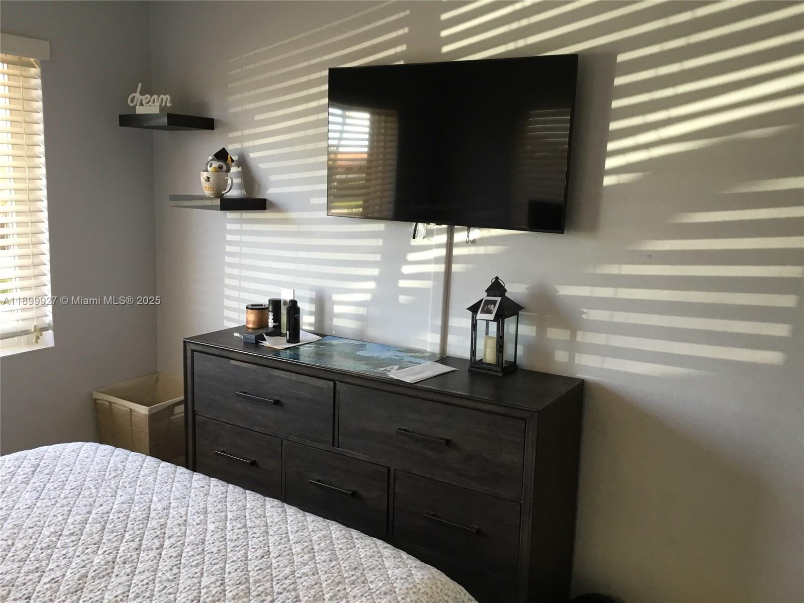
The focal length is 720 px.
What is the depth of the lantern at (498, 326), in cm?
249.3
